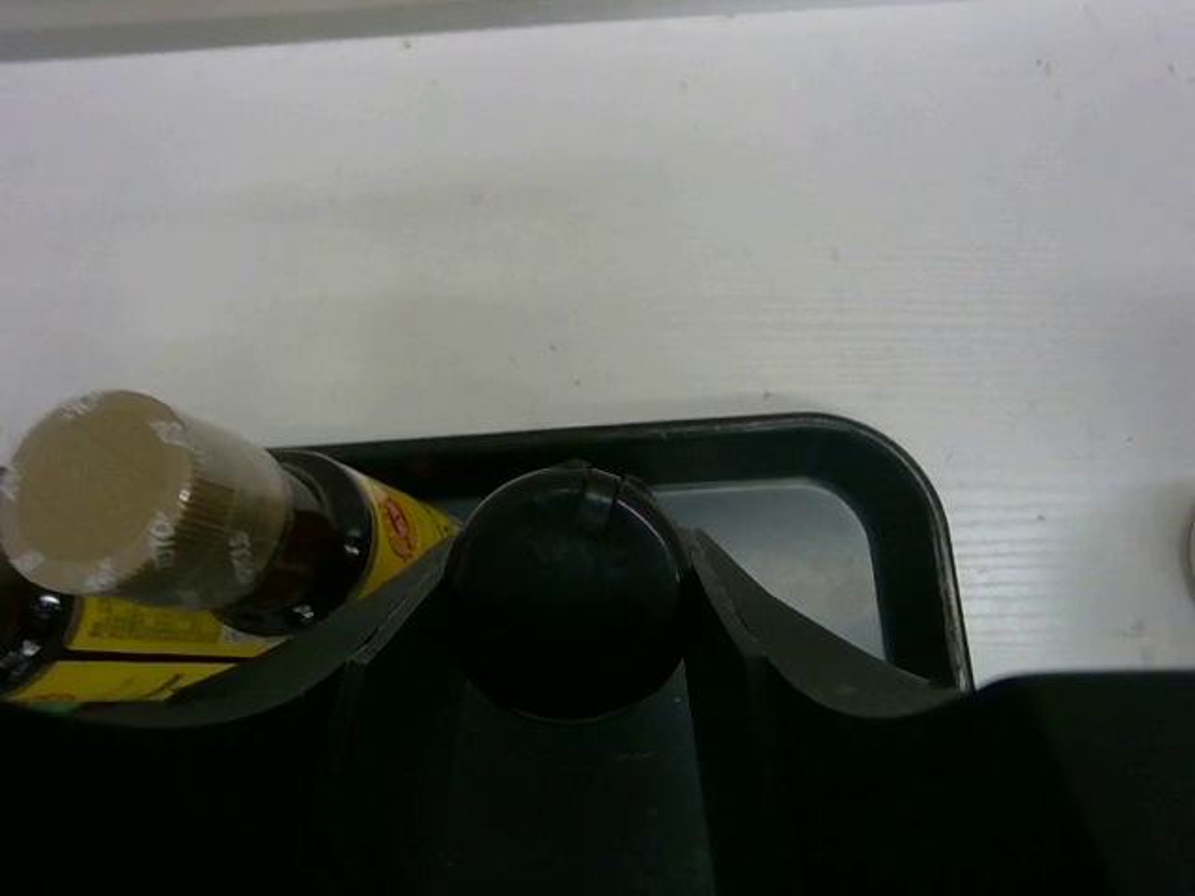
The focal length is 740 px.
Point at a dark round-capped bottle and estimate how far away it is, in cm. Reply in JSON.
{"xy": [566, 588], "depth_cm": 12.0}
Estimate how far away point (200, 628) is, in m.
0.177
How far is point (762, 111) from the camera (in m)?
0.280
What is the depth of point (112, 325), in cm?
28.0
